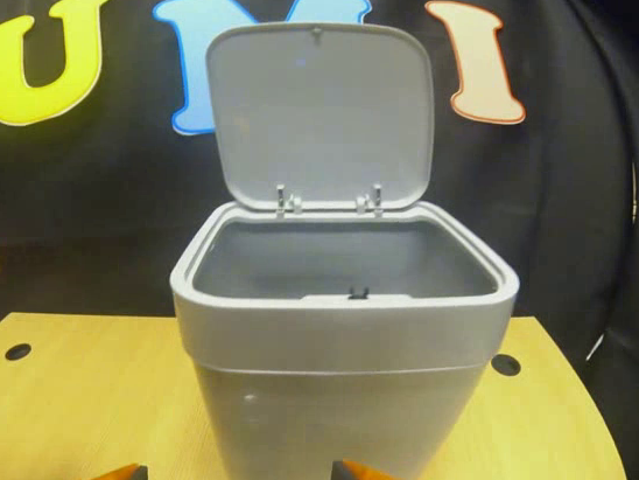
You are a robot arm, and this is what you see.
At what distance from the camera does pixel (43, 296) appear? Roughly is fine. 57 centimeters
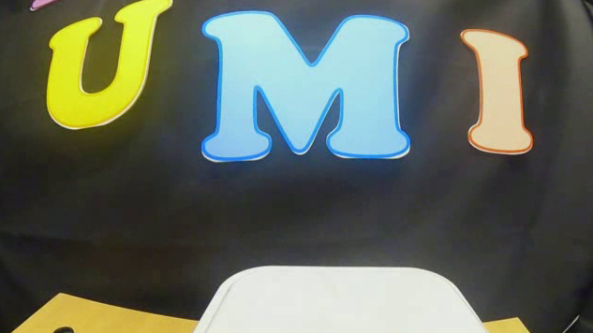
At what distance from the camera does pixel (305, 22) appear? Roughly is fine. 45 centimeters
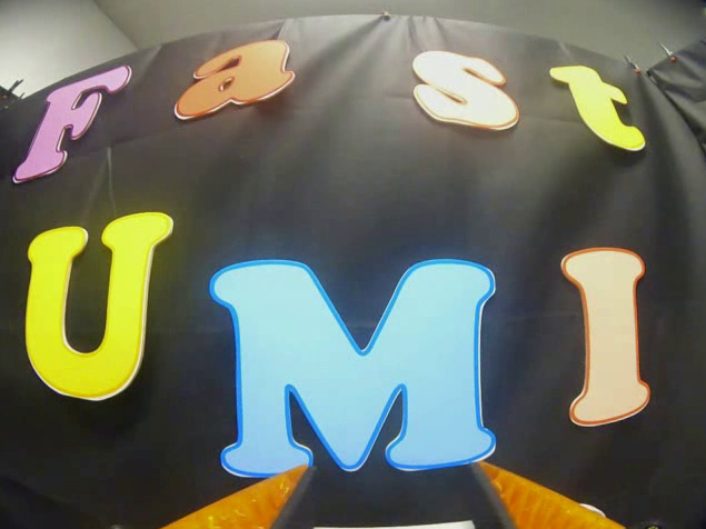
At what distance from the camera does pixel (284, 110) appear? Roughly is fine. 49 centimeters
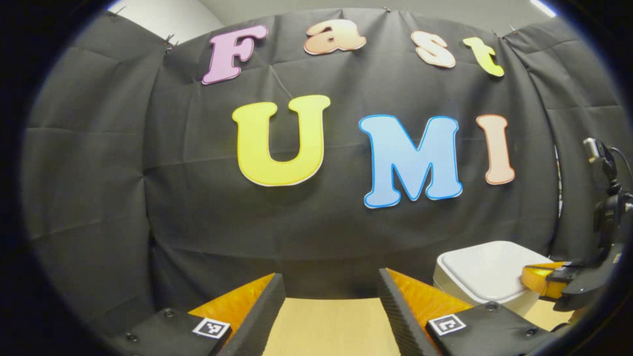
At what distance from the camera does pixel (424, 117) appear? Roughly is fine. 63 centimeters
